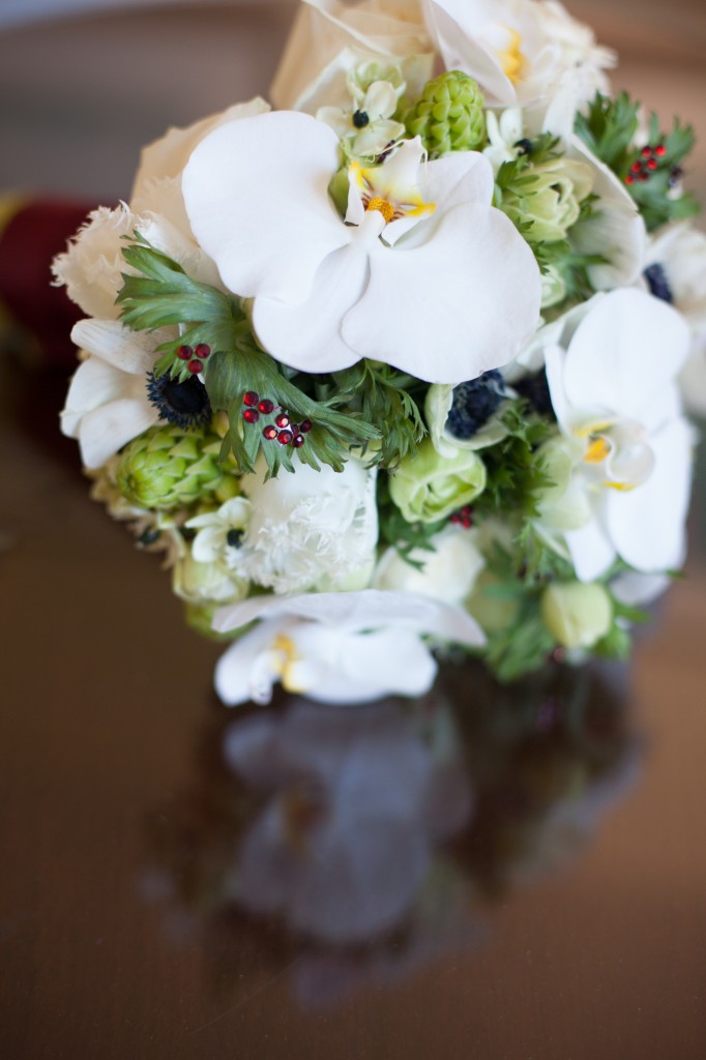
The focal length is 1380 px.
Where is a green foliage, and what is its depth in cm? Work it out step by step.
Location: (234, 364)
Edge pixels: (124, 257), (343, 465)
Apparent size = √((343 − 124)² + (465 − 257)²) = 302 px
Real size ≈ 8.4 cm
Distance from the camera = focal length × real size / apparent size = 1380 × 8.4 / 302 = 38.4 cm
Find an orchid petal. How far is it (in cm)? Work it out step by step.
Location: (453, 298)
Edge pixels: (358, 351), (530, 254)
Apparent size = √((530 − 358)² + (351 − 254)²) = 197 px
Real size ≈ 5.5 cm
Distance from the camera = focal length × real size / apparent size = 1380 × 5.5 / 197 = 38.5 cm
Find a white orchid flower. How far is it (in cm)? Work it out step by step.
Location: (361, 255)
Edge pixels: (183, 175), (536, 321)
Apparent size = √((536 − 183)² + (321 − 175)²) = 382 px
Real size ≈ 10.7 cm
Distance from the camera = focal length × real size / apparent size = 1380 × 10.7 / 382 = 38.7 cm
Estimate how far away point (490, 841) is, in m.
0.466
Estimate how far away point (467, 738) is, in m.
0.496
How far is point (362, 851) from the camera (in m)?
0.463
